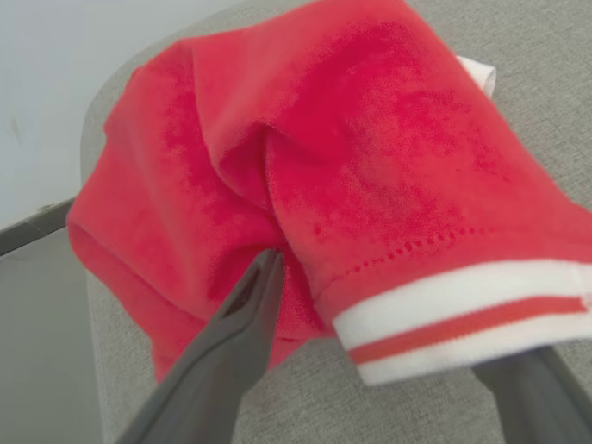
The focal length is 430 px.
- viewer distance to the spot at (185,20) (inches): 23.5
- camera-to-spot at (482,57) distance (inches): 9.8
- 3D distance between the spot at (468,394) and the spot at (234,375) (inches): 4.4
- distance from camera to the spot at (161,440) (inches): 2.5
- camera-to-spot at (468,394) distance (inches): 6.0
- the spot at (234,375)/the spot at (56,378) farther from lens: spot at (56,378)
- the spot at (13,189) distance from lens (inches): 27.8
